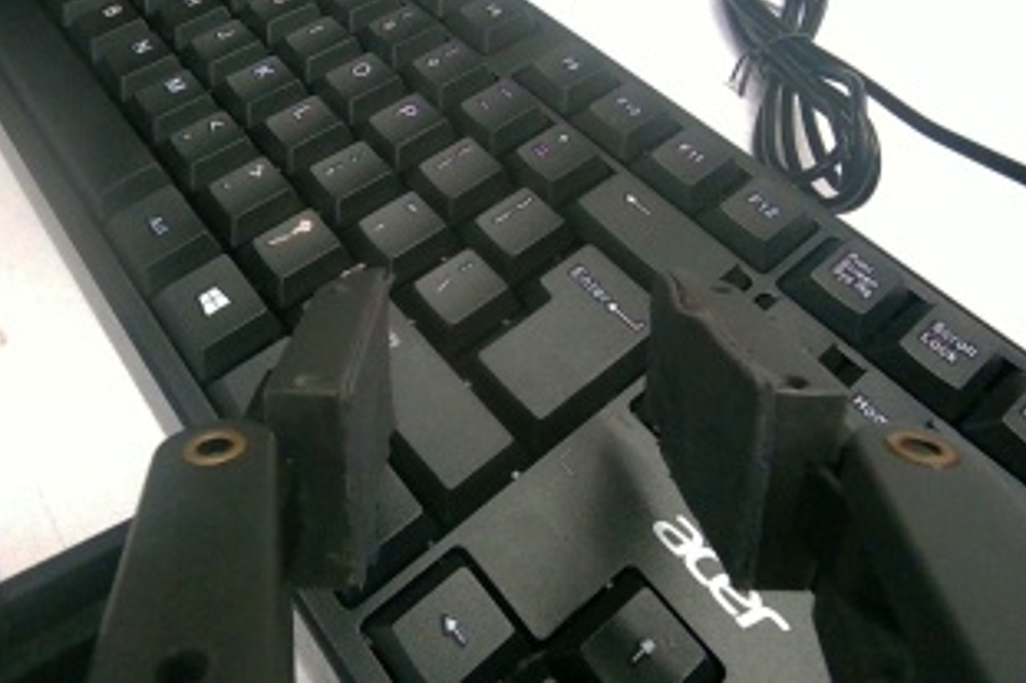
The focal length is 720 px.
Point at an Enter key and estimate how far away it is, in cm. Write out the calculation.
Position in the image: (562, 361)
Endpoints: (531, 313), (612, 395)
Apparent size = sqrt((612 - 531)^2 + (395 - 313)^2) = 115 px
True size ≈ 2.0 cm
Depth = focal length * true size / apparent size = 720 * 2.0 / 115 = 12.5 cm
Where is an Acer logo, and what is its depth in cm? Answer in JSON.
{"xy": [677, 536], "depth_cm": 11.3}
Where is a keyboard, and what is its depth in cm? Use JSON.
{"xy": [295, 107], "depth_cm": 16.4}
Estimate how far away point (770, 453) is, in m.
0.071
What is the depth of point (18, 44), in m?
0.182
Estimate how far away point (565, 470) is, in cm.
11.9
